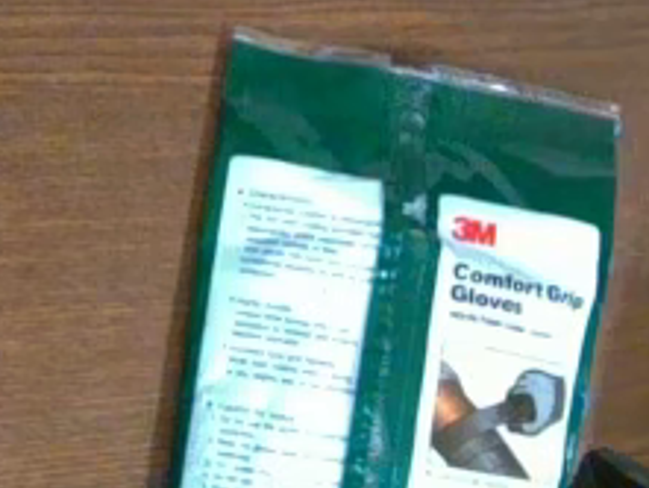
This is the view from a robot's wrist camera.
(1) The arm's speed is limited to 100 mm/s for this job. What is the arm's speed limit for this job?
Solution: 100 mm/s
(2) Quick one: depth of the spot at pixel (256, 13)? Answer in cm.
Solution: 33.4
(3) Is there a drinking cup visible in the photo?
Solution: No, there is not.
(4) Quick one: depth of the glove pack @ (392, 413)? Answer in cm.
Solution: 32.1
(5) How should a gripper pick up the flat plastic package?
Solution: Pinch an edge gently, without tearing the plastic.
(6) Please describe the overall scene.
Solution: A shiny green plastic package with two white printed panels lies on a brown wood-grain surface. One panel carries lines of small text, while the other shows a red logo, a product title and a picture. A dark object is partly visible at the lower right corner.
